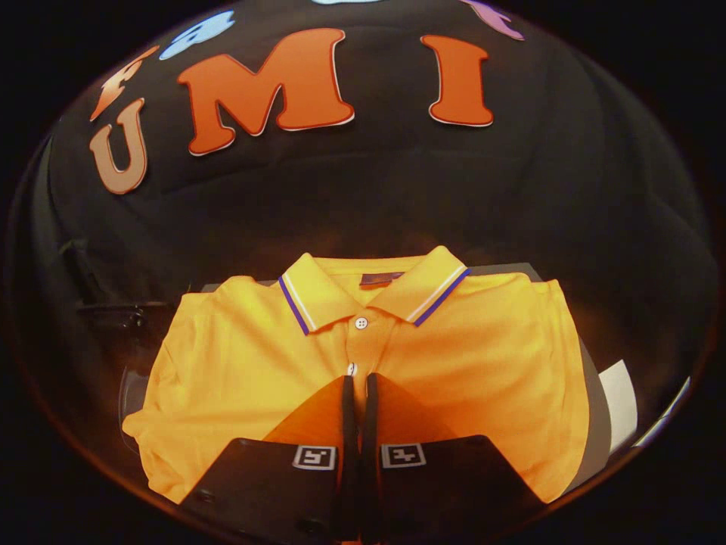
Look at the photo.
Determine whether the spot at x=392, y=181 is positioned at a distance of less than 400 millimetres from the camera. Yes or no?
no
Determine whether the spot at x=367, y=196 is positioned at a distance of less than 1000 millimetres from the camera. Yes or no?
yes
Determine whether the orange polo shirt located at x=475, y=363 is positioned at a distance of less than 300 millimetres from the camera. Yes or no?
yes
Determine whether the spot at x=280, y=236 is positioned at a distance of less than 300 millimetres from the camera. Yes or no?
no
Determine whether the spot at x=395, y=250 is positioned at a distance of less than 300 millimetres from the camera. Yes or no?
no
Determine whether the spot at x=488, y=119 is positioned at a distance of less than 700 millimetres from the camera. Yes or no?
yes
